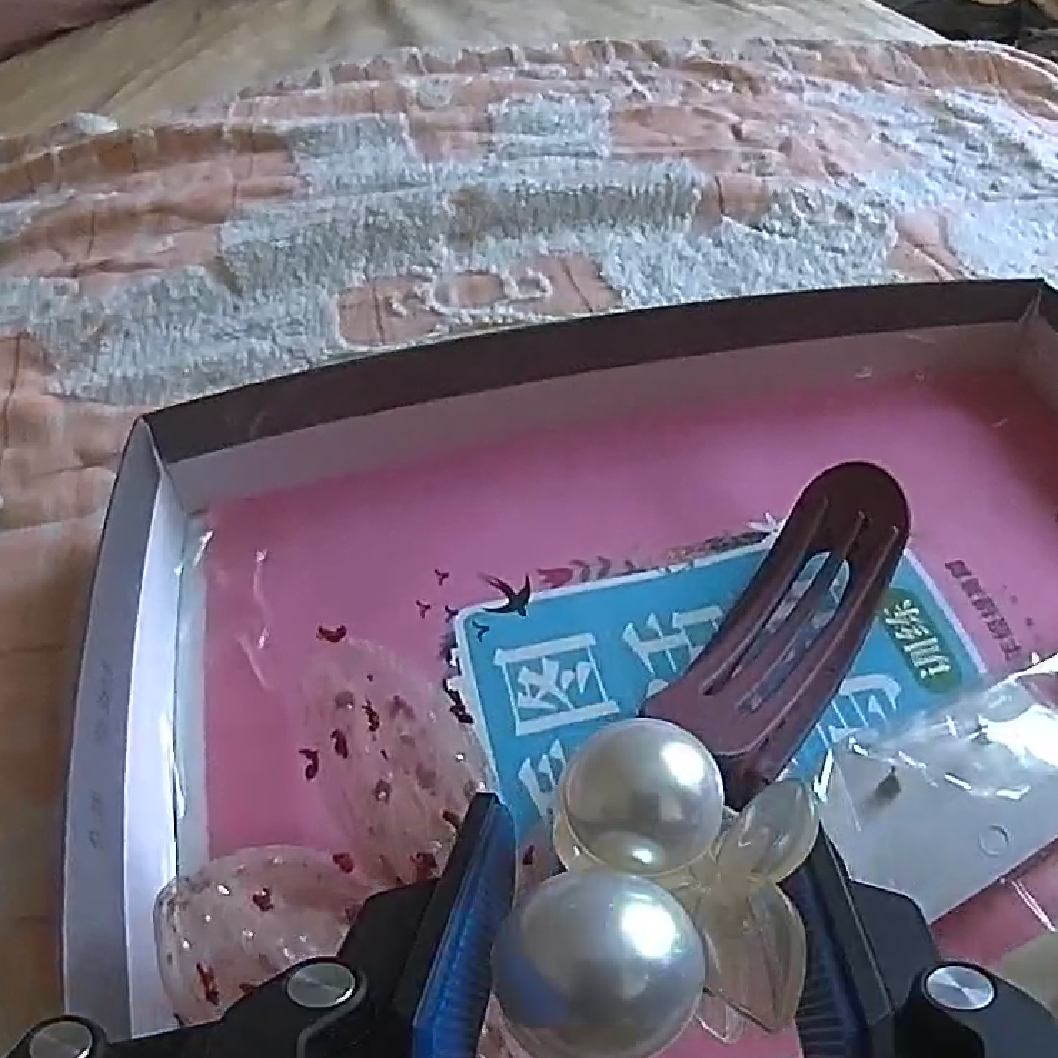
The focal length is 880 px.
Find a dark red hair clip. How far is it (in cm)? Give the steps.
Pixel: (787, 614)
Edge pixels: (742, 588), (849, 668)
Size in pixels = √((849 − 742)² + (668 − 588)²) = 134 px
True size ≈ 3.3 cm
Distance from the camera = focal length × true size ÷ size in pixels = 880 × 3.3 ÷ 134 = 21.7 cm
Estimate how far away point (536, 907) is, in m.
0.096
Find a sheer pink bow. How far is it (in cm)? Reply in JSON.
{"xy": [295, 915], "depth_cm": 13.3}
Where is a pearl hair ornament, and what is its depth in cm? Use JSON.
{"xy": [621, 885], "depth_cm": 9.6}
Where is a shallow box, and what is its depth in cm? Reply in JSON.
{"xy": [120, 699], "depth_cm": 17.3}
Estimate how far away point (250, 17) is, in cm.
67.1
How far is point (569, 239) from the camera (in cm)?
34.7
